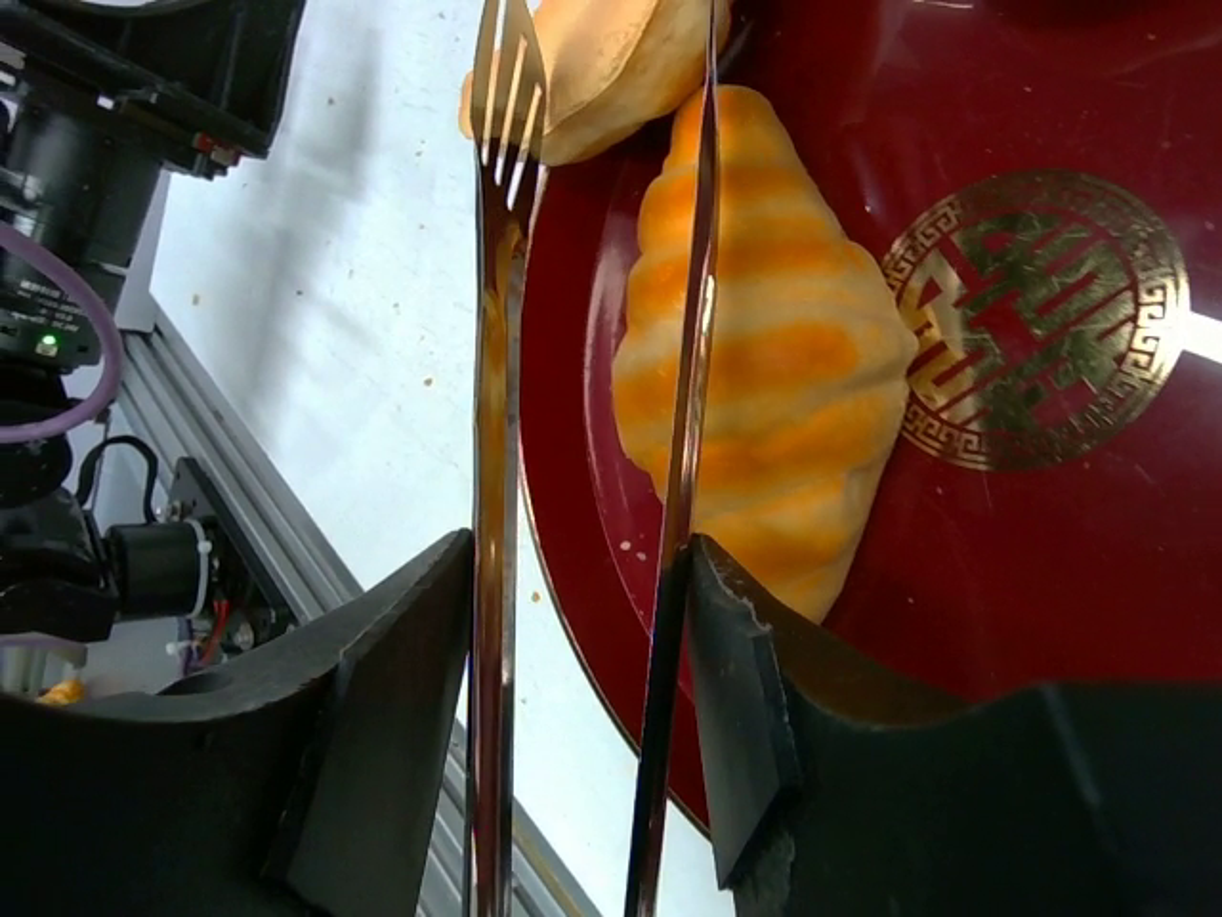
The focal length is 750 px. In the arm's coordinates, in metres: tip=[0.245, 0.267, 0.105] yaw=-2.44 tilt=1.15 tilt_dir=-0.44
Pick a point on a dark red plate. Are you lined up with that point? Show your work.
Dark red plate: pixel (1020, 151)
Spot straight below the gripper: (579, 552)
Offset right in the image: about 0.064 m
Offset up in the image: about 0.094 m
Image right, in the arm's axes = (cos(yaw), sin(yaw)) = (cos(-2.44), sin(-2.44)) = (-0.764, -0.645)
Image up, in the arm's axes = (-sin(yaw), cos(yaw)) = (0.645, -0.764)
Move = offset right * image right + offset up * image up = 0.064 * (-0.764, -0.645) + 0.094 * (0.645, -0.764) = (0.012, -0.113) m
Goal = tip + move = (0.245, 0.267) + (0.012, -0.113) = (0.257, 0.154) m
Length of the move = sqrt(0.012^2 + (-0.113)^2) = 0.114 m
Lined up (within 0.02 m)? 0.114 >= 0.02, so no
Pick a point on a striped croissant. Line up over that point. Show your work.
Striped croissant: pixel (812, 342)
Spot straight below the gripper: (579, 552)
Offset right in the image: about 0.030 m
Offset up in the image: about 0.046 m
Image right, in the arm's axes = (cos(yaw), sin(yaw)) = (cos(-2.44), sin(-2.44)) = (-0.764, -0.645)
Image up, in the arm's axes = (-sin(yaw), cos(yaw)) = (0.645, -0.764)
Move = offset right * image right + offset up * image up = 0.030 * (-0.764, -0.645) + 0.046 * (0.645, -0.764) = (0.007, -0.054) m
Goal = tip + move = (0.245, 0.267) + (0.007, -0.054) = (0.252, 0.213) m
Length of the move = sqrt(0.007^2 + (-0.054)^2) = 0.054 m
Already lined up (within 0.02 m)? 0.054 >= 0.02, so no
